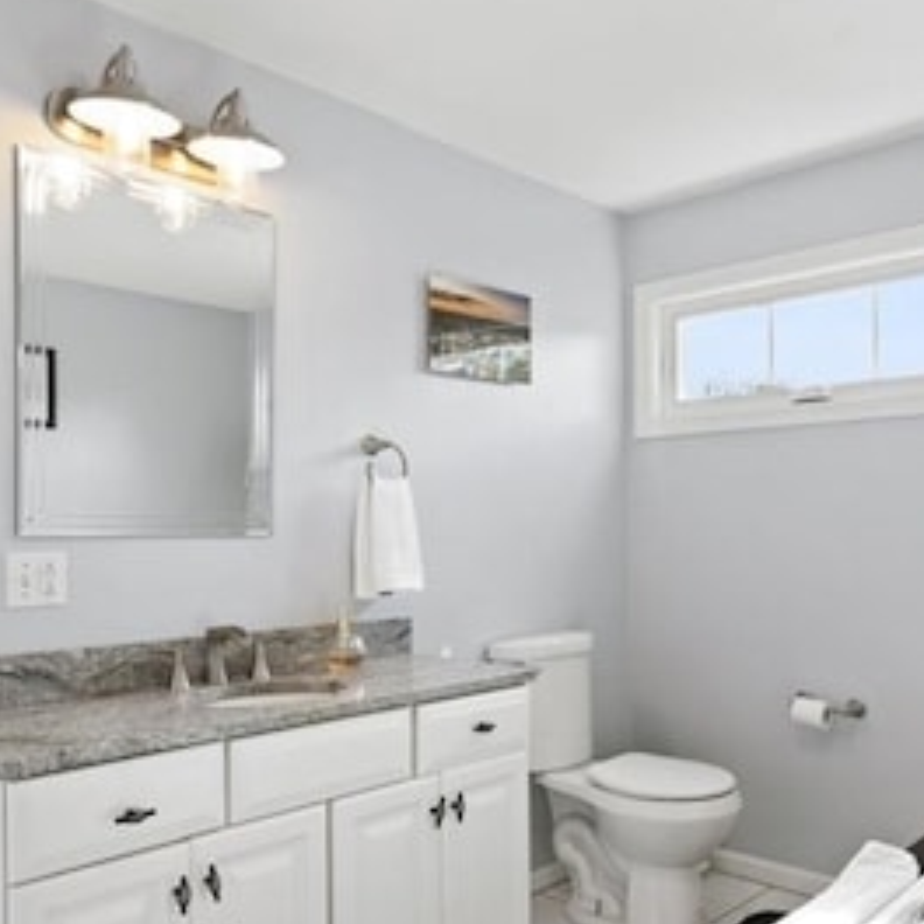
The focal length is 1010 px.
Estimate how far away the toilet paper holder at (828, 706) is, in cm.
300.6
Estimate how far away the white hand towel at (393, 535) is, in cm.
264.8
